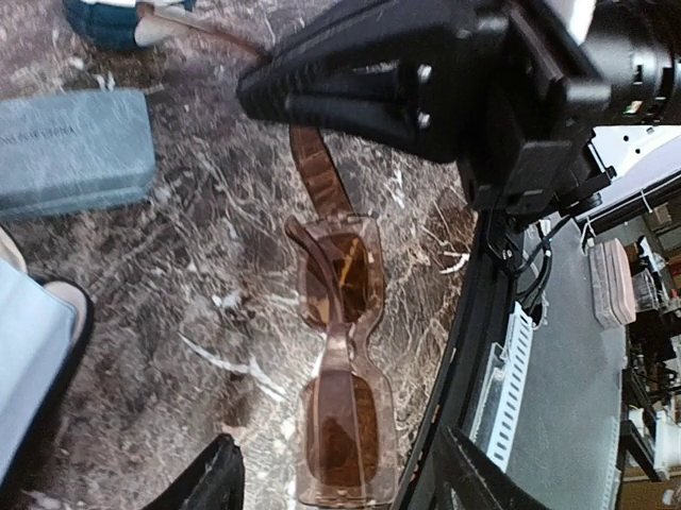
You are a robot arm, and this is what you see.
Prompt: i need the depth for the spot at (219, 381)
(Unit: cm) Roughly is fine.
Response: 19 centimetres

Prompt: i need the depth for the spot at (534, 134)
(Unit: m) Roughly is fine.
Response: 0.08 metres

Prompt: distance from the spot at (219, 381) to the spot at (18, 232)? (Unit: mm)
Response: 147 millimetres

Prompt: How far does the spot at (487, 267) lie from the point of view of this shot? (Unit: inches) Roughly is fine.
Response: 15 inches

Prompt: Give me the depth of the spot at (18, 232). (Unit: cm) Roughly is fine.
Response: 15 centimetres

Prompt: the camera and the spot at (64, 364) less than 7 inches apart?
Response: yes

